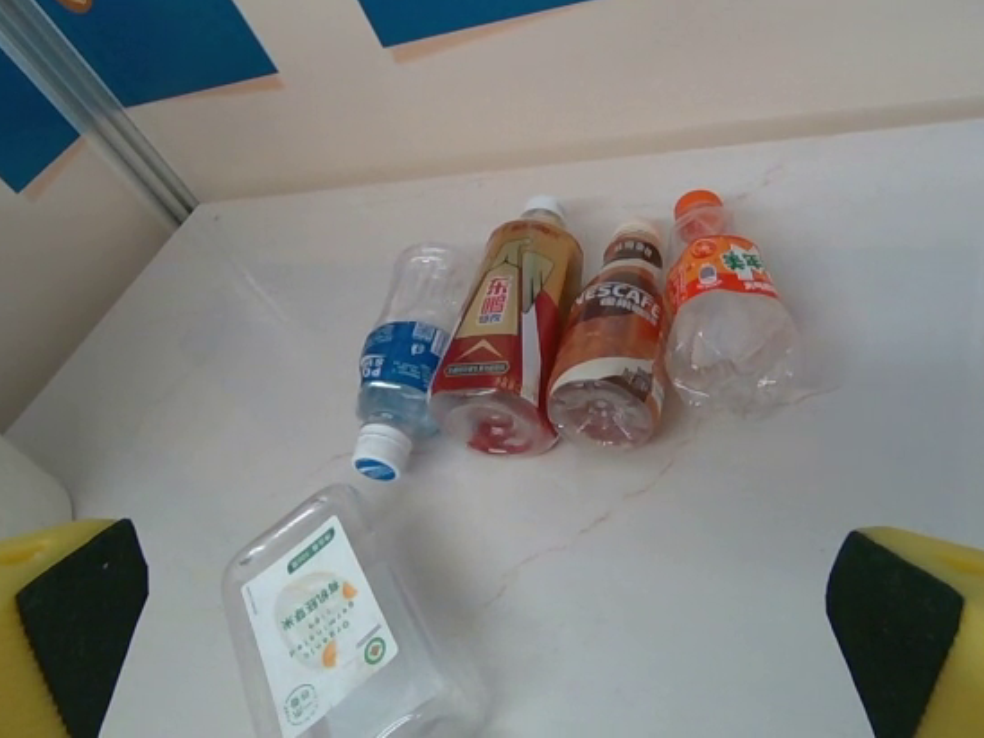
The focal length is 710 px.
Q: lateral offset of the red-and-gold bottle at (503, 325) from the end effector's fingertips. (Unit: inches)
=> Close to 0.4in to the right.
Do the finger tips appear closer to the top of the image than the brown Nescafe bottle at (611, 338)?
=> No.
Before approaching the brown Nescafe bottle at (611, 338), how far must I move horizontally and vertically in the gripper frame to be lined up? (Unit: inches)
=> Shift 2.5in to the right and 4.0in down.
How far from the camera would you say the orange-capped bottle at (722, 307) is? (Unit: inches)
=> Its depth is about 13.6in.
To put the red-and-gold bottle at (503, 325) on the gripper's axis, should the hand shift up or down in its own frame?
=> Shift down.
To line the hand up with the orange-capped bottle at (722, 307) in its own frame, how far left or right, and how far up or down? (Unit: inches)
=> You'd move 4.6in to the right and 3.3in down.
